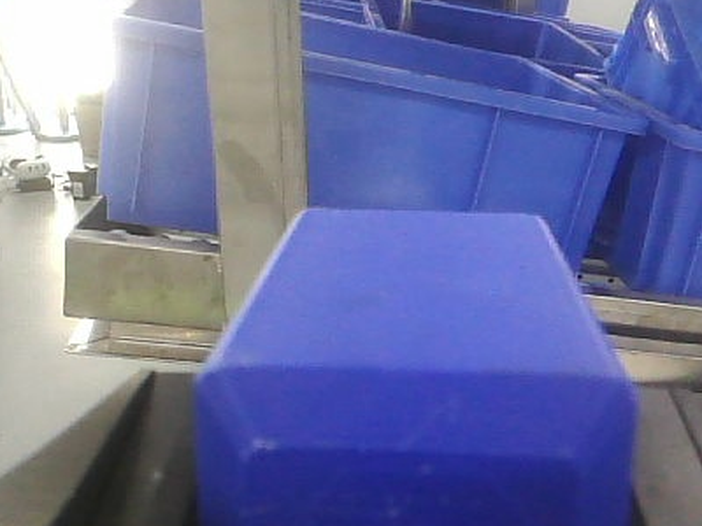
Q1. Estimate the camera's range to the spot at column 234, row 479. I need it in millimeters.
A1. I'd say 79 mm.

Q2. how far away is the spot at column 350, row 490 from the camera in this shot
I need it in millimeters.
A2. Its depth is about 78 mm.

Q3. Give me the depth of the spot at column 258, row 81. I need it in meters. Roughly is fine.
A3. It's 0.57 m away.

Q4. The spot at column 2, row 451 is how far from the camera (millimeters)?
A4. I'd say 1678 mm.

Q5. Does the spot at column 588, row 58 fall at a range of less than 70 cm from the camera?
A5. no

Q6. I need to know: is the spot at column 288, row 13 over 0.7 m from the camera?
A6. no

